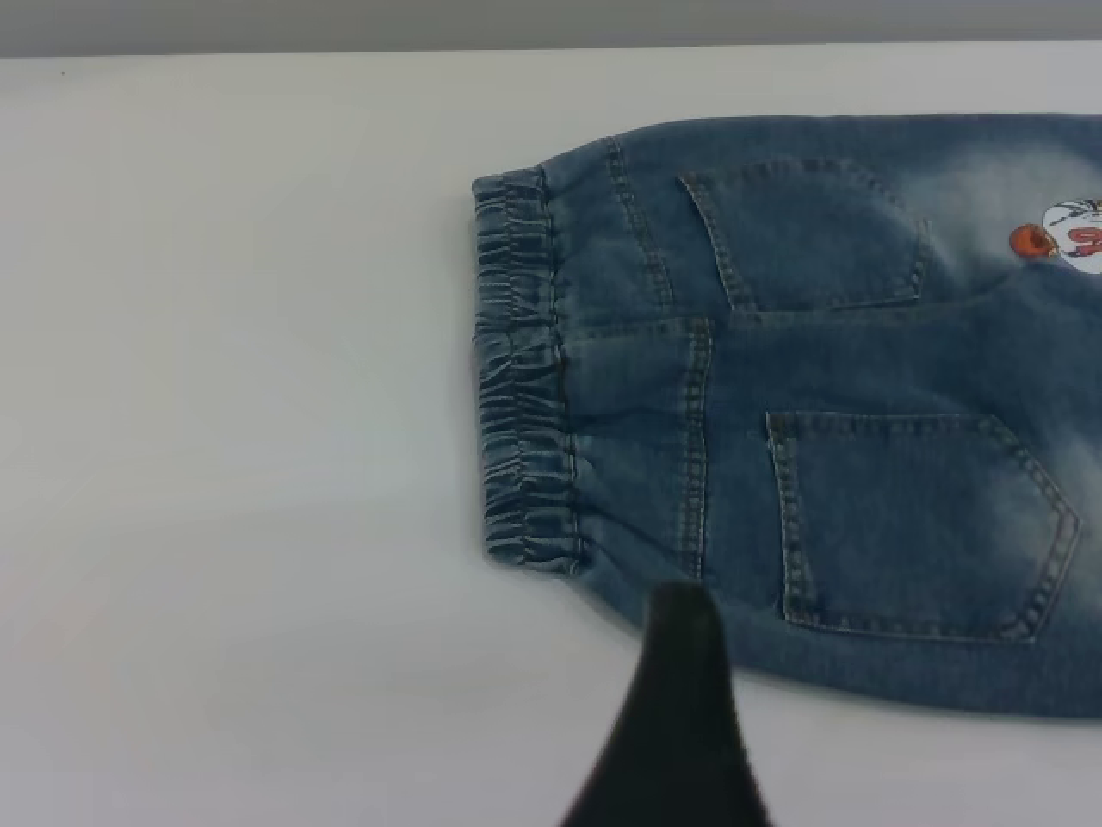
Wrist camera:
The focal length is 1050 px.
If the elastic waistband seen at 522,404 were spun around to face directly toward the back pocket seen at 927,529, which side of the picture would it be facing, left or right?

Right.

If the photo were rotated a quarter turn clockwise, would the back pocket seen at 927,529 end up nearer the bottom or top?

Bottom.

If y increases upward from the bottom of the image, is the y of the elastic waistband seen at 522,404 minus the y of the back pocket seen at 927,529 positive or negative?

Positive.

